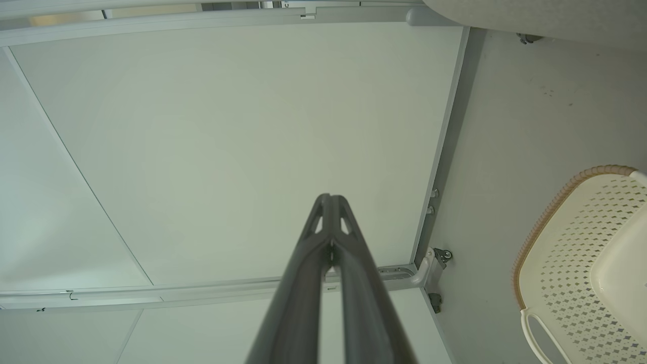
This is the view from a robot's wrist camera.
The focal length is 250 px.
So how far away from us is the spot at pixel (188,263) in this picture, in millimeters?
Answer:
Looks like 1027 mm.
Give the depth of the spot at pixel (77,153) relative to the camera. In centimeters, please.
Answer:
About 74.3 cm.
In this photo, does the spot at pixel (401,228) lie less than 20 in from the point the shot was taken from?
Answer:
No
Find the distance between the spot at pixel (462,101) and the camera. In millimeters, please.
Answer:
Roughly 775 mm.
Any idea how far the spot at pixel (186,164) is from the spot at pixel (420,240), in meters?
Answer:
It's about 0.992 m.
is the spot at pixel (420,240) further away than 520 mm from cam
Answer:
Yes
